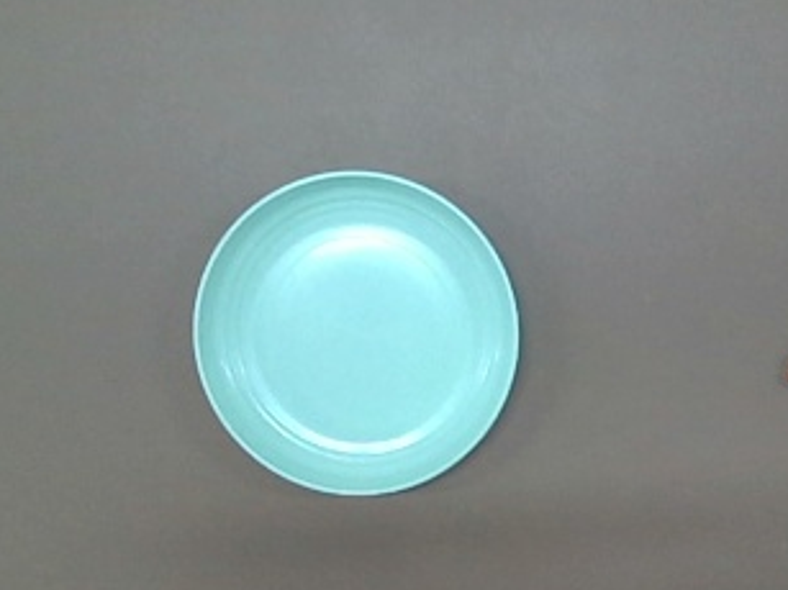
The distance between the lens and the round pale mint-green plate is 62.1 cm.
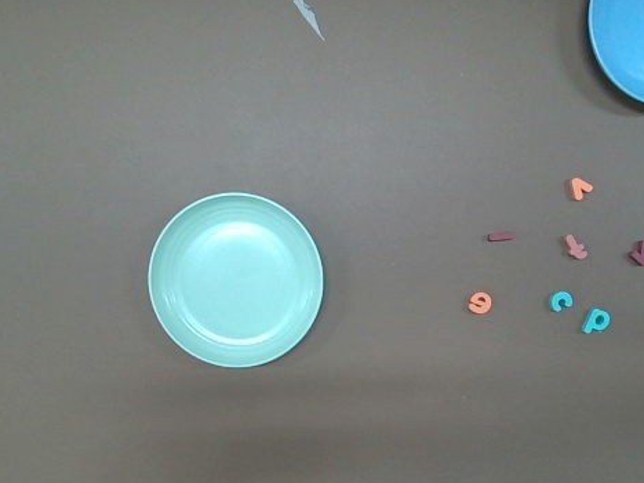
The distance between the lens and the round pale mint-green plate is 62.1 cm.
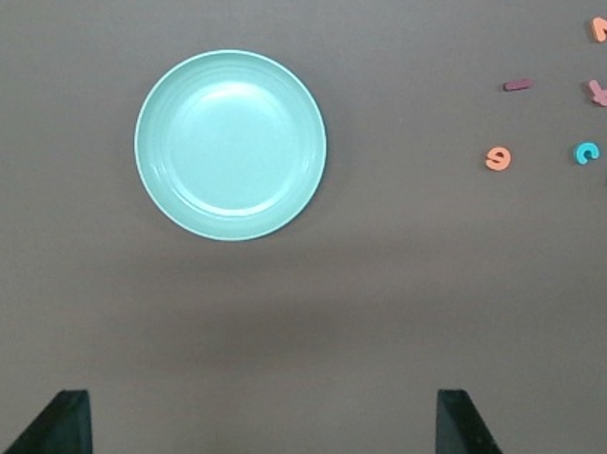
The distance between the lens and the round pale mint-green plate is 62.1 cm.
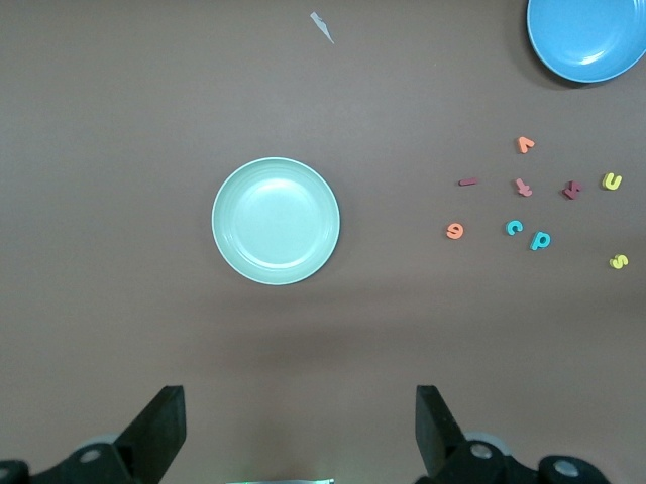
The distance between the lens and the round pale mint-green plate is 62.1 cm.
